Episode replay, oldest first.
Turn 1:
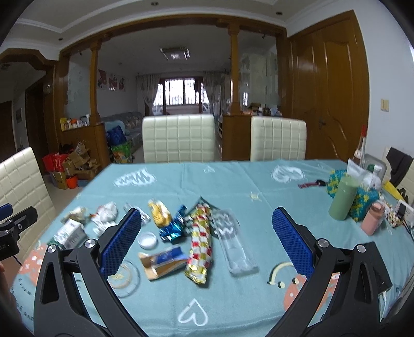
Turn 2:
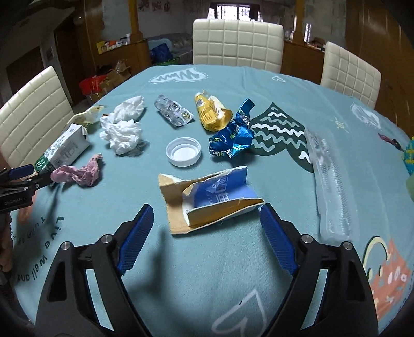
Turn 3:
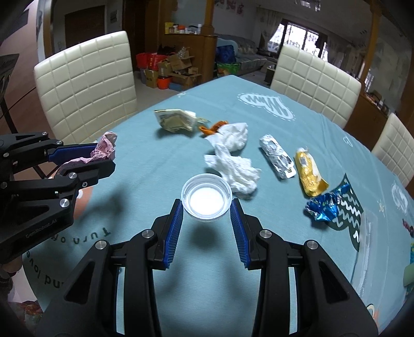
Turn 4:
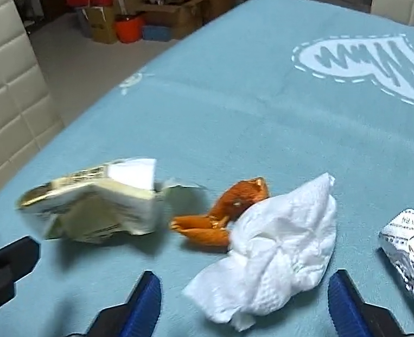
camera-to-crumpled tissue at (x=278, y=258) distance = 13.2 cm
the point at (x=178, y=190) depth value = 17.8 cm
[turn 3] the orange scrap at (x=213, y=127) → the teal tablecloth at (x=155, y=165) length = 12.5 cm
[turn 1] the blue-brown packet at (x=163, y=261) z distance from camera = 24.2 cm
